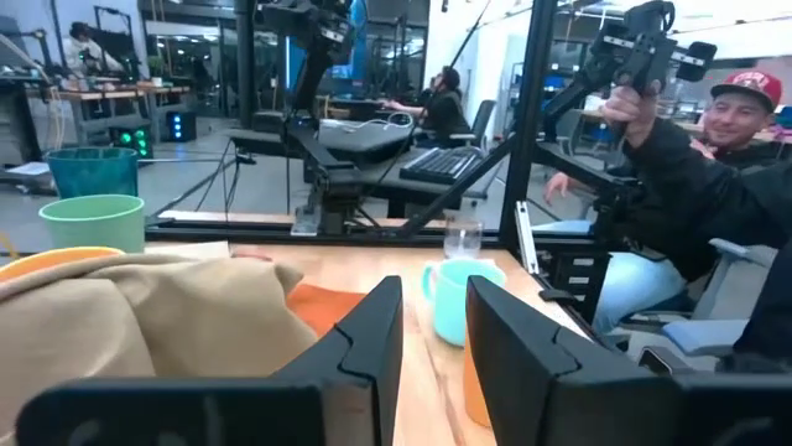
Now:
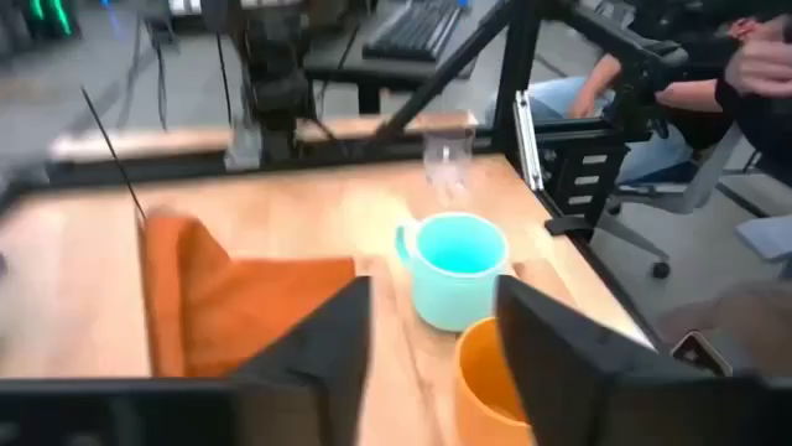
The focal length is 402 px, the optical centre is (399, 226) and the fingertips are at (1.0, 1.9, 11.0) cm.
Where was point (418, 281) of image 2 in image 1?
[439, 301]
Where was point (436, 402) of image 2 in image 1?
[448, 386]
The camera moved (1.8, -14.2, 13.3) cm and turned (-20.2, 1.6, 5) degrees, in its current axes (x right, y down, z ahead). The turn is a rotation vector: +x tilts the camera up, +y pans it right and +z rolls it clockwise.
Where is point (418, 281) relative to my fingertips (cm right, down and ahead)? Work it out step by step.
In image 1: (439, 301)
Lens distortion: small
Corrected for the turn = (439, 301) rotated by (20.2, -1.6, -5) degrees = (428, 155)
Parallax in y = 155 − 281 = -126 px
Pixels from centre = 155 − 226 = -71 px
Depth = (focal length × move down − pixels from centre × move ahead) / parallax = (402 × (-14.2) − (-71) × 13.3) / (-126) = (-5708.4 − (-944.3)) / (-126) = -4764.1 / (-126) = 37.8 cm
Right of the camera = (x − centre x) × depth / focal length = (418 − 399) × 37.8 / 402 = 1.8 cm
Down from the camera = (y − centre y) × depth / focal length = (281 − 226) × 37.8 / 402 = 5.2 cm
Offset = (right, down, depth) − fingertips = (1.8, 5.2, 37.8) − (1.0, 1.9, 11.0) = (0.8, 3.3, 26.8) cm
Between the fingers? no
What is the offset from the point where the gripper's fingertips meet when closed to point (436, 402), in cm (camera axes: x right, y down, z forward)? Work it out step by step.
In image 1: (448, 386)
Lens distortion: small
Corrected for the turn = (448, 386) rotated by (20.2, -1.6, -5) degrees = (440, 233)
Parallax in y = 233 − 402 = -169 px
Pixels from centre = 233 − 226 = 7 px
Depth = (focal length × move down − pixels from centre × move ahead) / parallax = (402 × (-14.2) − 7 × 13.3) / (-169) = (-5708.4 − 93.1) / (-169) = -5801.5 / (-169) = 34.3 cm
Right of the camera = (x − centre x) × depth / focal length = (436 − 399) × 34.3 / 402 = 3.2 cm
Down from the camera = (y − centre y) × depth / focal length = (402 − 226) × 34.3 / 402 = 15.0 cm
Offset = (right, down, depth) − fingertips = (3.2, 15.0, 34.3) − (1.0, 1.9, 11.0) = (2.2, 13.1, 23.3) cm
Between the fingers? no
